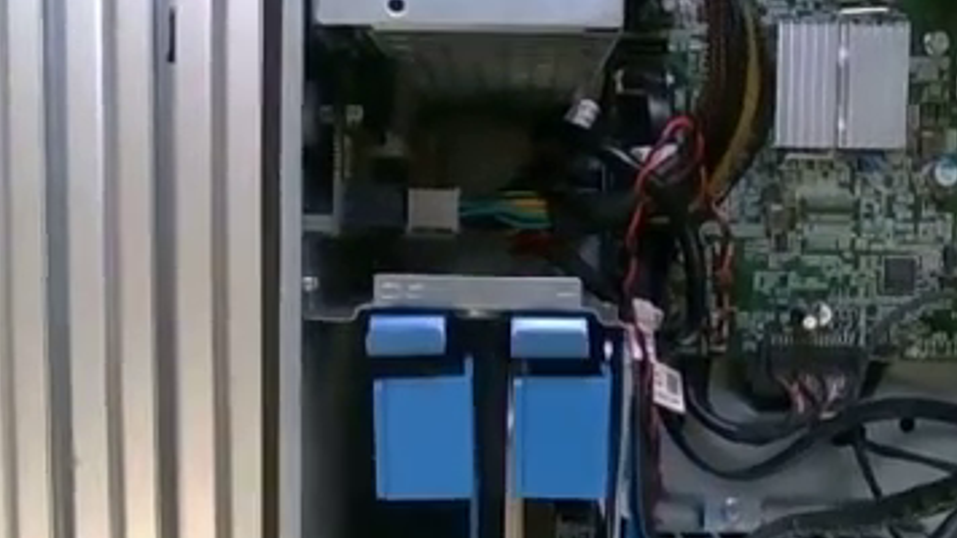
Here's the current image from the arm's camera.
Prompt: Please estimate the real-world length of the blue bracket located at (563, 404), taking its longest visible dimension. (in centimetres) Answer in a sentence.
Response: It's 3.9 centimeters long.

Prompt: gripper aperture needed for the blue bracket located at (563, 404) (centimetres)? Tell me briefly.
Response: About 2.0 centimeters.

